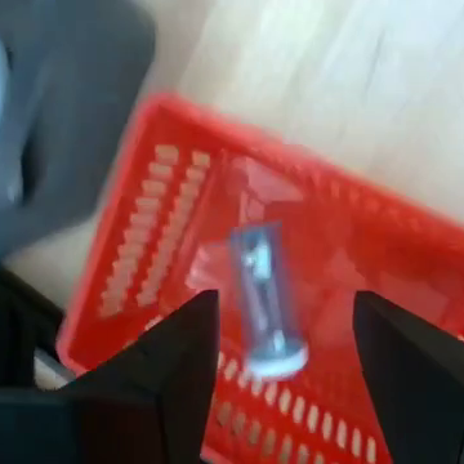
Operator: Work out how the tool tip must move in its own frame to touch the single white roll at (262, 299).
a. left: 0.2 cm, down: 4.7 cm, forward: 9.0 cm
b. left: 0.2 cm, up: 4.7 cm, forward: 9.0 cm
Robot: a.
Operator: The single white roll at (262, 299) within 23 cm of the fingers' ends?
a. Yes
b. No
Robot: a.
